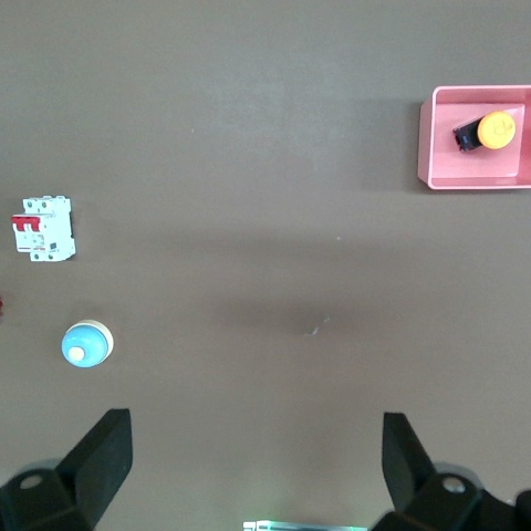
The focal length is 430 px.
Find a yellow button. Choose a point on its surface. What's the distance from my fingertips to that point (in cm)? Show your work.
Where the fingertips would meet: pixel (261, 423), depth ≈ 16.4 cm
Yellow button: pixel (497, 127), depth ≈ 45.5 cm
Forward = object depth − fingertip depth = 45.5 − 16.4 = 29.1 cm
Right of the fingertips ≈ 23.3 cm
Down from the fingertips ≈ -20.9 cm
Distance = √(forward² + right² + down²) = √(29.1² + 23.3² + (-20.9)²) = 42.7 cm
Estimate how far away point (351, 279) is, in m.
0.578
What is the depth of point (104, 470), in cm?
12.8
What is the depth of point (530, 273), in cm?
57.5
